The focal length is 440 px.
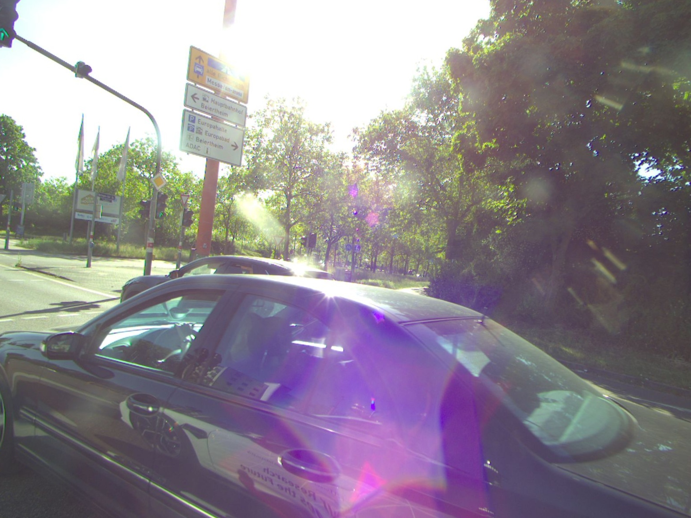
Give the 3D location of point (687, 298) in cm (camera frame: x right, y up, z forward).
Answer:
(939, -106, 1170)

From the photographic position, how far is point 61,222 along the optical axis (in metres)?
62.6

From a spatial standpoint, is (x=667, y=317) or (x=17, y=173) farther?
(x=17, y=173)

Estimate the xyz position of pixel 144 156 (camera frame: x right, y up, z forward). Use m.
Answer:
(-18.40, 9.06, 41.05)

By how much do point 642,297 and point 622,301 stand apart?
20.4 inches

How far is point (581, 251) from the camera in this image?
1659 centimetres

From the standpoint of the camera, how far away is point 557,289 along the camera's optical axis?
13.4 metres

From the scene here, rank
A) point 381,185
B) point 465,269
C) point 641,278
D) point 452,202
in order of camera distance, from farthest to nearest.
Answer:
point 381,185 > point 452,202 > point 465,269 > point 641,278

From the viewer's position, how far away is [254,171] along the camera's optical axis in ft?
114

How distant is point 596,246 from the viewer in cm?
1611

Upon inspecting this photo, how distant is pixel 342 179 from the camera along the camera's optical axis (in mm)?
36184

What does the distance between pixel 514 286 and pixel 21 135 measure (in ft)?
213

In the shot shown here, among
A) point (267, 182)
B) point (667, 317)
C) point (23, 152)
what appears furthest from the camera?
point (23, 152)

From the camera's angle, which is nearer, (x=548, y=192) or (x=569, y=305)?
(x=548, y=192)

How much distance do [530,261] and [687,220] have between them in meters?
5.99

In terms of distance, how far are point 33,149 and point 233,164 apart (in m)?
61.0

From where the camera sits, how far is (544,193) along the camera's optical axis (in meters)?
11.7

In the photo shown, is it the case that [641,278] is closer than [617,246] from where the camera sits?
Yes

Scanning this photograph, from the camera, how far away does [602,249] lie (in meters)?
16.2

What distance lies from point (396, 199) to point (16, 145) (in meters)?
53.6

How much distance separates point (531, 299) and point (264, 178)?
24.4 m

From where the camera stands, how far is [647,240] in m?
14.7

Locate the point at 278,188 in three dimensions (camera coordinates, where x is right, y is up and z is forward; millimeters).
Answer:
(-5988, 6032, 39564)
